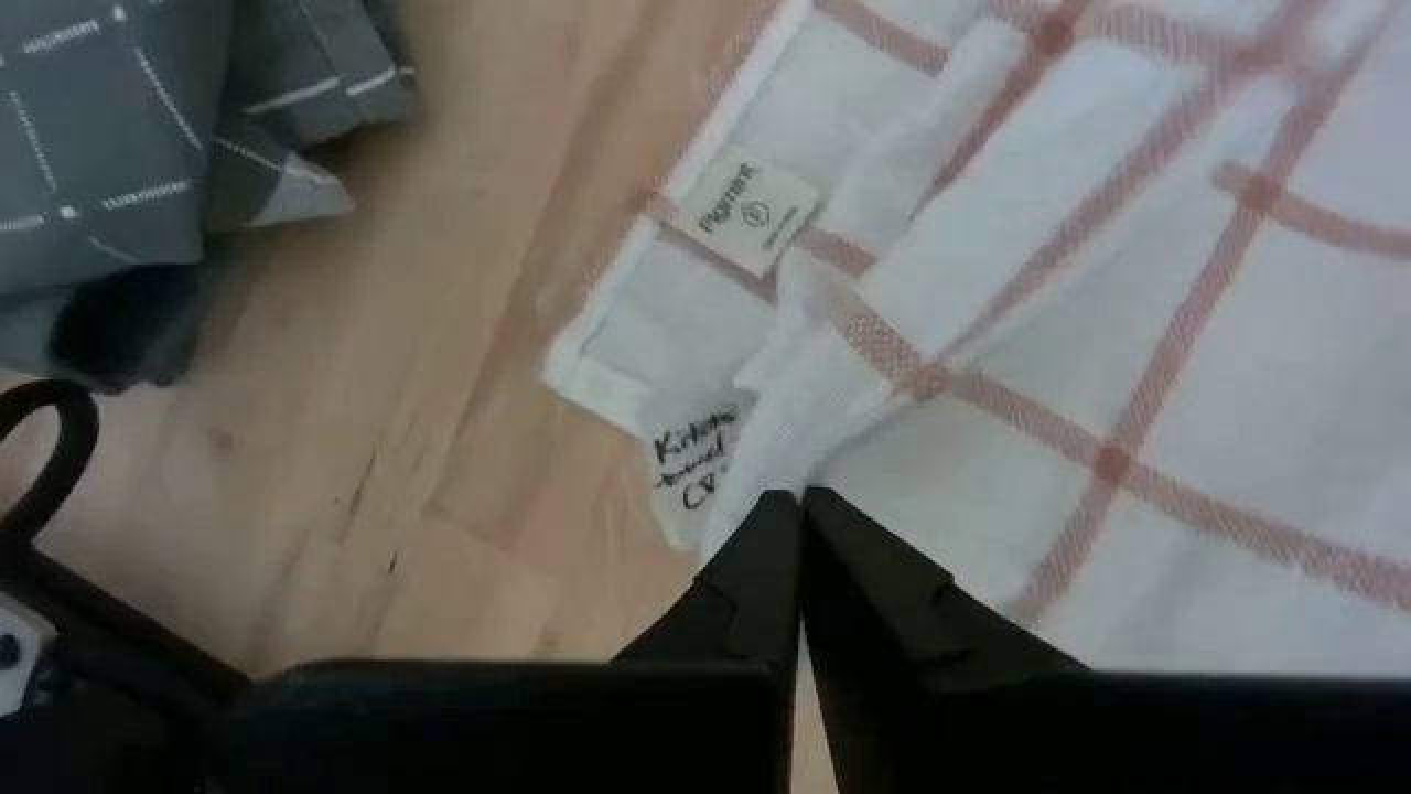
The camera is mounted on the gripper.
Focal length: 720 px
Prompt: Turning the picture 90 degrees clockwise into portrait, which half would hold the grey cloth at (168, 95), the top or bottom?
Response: top

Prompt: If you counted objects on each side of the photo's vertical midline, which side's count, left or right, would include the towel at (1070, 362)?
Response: right

